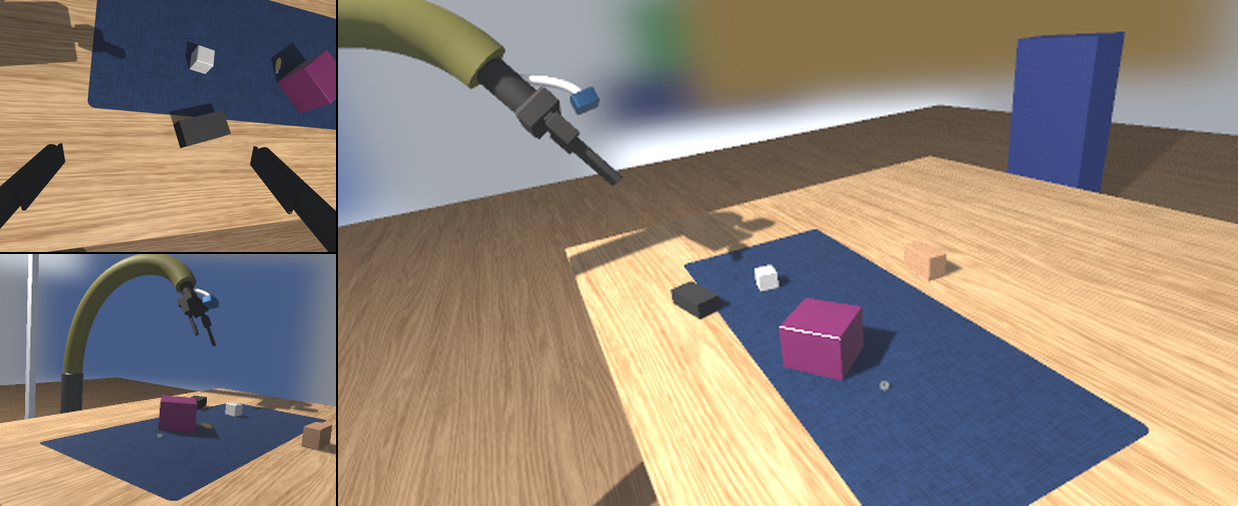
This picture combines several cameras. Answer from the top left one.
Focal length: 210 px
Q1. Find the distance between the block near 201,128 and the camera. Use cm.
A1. 32.1 centimeters

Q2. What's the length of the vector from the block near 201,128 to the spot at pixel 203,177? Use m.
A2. 0.077 meters

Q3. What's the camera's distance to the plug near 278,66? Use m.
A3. 0.430 meters

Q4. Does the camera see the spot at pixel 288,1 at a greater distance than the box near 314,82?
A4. yes

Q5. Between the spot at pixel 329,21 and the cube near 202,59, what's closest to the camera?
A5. the cube near 202,59

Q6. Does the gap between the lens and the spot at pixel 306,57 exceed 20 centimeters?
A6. yes

